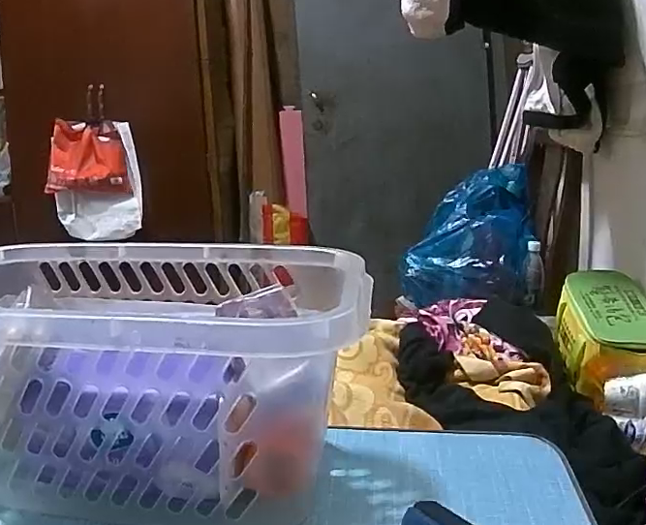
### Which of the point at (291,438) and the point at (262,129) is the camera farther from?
point at (262,129)

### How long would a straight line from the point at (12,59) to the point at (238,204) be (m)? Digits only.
1.03

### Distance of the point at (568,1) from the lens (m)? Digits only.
1.28

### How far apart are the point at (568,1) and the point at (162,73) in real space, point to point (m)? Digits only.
1.58

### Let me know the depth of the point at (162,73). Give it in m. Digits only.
2.46

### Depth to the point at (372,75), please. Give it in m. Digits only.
2.74

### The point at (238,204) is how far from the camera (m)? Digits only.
2.75

